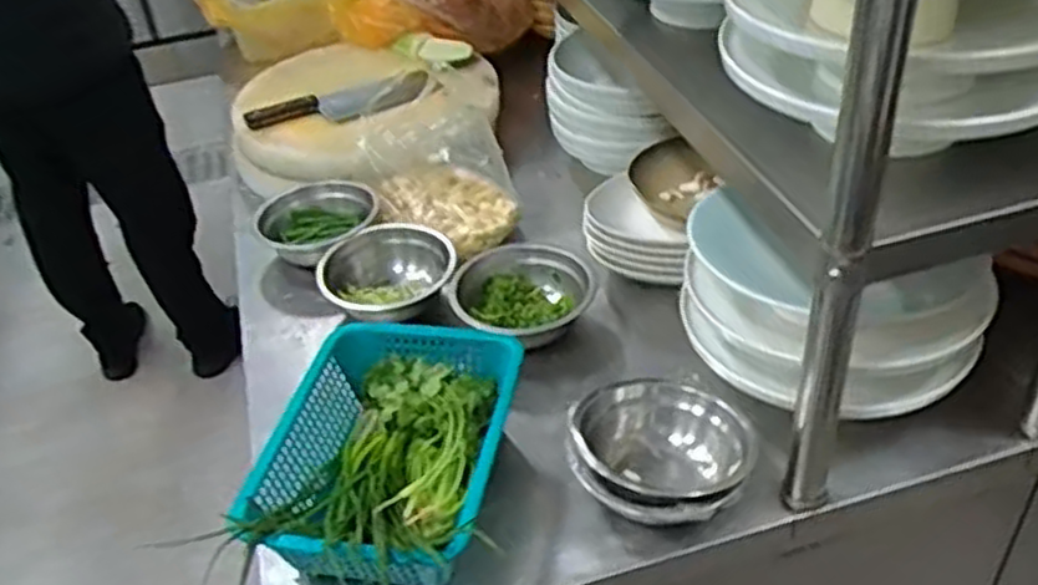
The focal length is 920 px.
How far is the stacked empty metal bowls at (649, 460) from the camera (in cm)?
89.2
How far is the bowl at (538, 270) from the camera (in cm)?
111.8
